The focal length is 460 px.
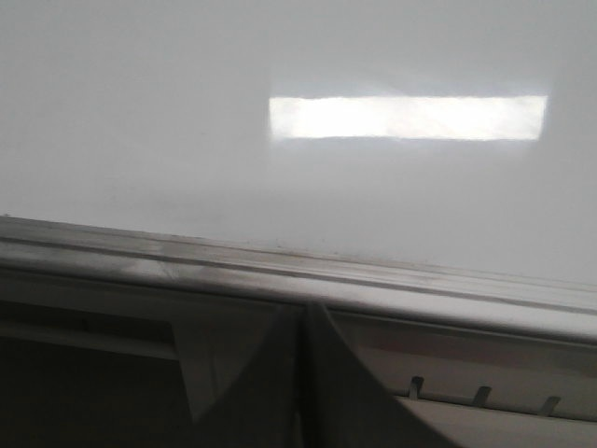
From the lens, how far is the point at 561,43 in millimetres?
205

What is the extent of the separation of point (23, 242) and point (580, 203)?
0.229 m

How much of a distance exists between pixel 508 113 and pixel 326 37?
0.089 metres

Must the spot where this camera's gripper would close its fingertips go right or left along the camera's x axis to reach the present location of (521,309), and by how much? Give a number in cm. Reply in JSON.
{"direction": "right", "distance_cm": 7.9}

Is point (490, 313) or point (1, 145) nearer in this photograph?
point (490, 313)

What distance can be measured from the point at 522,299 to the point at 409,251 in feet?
0.147

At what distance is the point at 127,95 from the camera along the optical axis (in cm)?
21.5

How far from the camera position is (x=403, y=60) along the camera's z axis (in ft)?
0.689

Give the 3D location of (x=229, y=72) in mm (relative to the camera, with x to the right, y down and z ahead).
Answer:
(-34, -67, 215)

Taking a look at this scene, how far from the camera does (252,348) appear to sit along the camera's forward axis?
0.194m

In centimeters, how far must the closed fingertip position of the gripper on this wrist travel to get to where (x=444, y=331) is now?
7.4

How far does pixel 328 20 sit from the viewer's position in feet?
0.713

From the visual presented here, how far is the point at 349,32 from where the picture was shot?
0.215 metres

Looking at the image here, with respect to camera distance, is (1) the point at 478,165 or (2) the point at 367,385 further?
(1) the point at 478,165

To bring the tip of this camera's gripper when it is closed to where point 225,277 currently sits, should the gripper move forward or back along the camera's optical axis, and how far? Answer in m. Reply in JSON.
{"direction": "forward", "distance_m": 0.061}

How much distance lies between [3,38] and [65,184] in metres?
0.086

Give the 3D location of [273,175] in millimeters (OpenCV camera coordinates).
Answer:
(-13, -17, 202)

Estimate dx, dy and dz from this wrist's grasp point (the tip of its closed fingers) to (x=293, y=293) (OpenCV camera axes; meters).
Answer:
(-0.004, -0.002, 0.056)

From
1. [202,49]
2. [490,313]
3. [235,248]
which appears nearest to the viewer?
[490,313]

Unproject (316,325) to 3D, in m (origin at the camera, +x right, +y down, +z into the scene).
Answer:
(0.003, 0.024, 0.100)

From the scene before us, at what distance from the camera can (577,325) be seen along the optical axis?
16.4 centimetres

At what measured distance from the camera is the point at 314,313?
10.7 cm

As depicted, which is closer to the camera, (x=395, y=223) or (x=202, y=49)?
(x=395, y=223)

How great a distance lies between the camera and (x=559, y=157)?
194mm

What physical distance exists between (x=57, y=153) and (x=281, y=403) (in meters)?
0.185

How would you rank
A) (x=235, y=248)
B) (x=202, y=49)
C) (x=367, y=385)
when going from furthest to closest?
(x=202, y=49) → (x=235, y=248) → (x=367, y=385)
